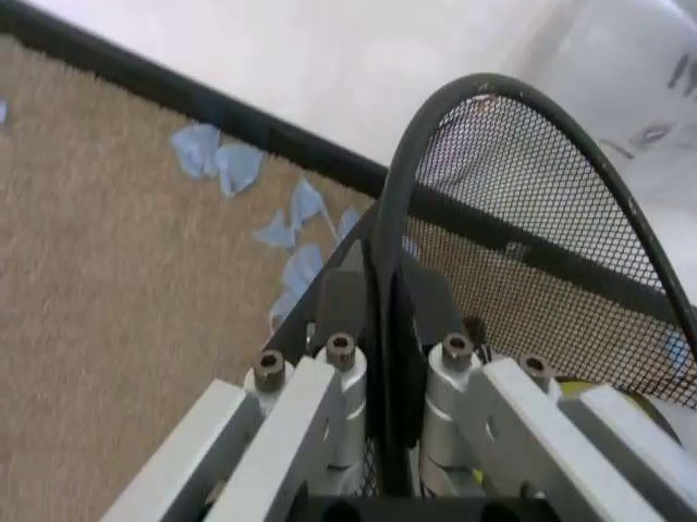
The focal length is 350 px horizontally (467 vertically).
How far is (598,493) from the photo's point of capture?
53mm

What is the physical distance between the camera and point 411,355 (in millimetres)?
94

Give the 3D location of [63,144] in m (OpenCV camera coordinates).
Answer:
(-0.320, -0.101, 0.394)

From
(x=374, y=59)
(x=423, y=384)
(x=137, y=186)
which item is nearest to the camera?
(x=423, y=384)

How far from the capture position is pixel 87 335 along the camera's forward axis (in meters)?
0.357

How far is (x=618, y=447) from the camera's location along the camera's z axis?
6.6 centimetres

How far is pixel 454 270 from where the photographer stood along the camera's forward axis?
49.3cm

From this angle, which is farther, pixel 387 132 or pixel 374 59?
pixel 387 132

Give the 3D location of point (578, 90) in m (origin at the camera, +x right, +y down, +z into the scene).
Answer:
(0.164, -0.092, 0.248)

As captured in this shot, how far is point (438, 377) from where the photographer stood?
84 millimetres

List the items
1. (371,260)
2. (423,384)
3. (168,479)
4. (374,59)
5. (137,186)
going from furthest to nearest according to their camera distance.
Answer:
(137,186) → (374,59) → (371,260) → (423,384) → (168,479)

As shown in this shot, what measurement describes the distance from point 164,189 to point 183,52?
11.8 cm

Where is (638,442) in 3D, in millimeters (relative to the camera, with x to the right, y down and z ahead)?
(53, 25, 64)

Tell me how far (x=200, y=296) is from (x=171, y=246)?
5.6cm

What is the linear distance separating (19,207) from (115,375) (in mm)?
171

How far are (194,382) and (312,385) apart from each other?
1.135ft

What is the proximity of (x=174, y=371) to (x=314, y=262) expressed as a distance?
0.180 meters

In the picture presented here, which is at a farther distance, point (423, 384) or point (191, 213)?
point (191, 213)

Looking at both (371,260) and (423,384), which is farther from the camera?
(371,260)

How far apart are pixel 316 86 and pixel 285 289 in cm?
17.8

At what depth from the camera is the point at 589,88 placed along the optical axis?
9.60 inches

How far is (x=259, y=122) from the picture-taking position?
0.430m

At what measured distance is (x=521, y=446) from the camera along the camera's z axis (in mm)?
65
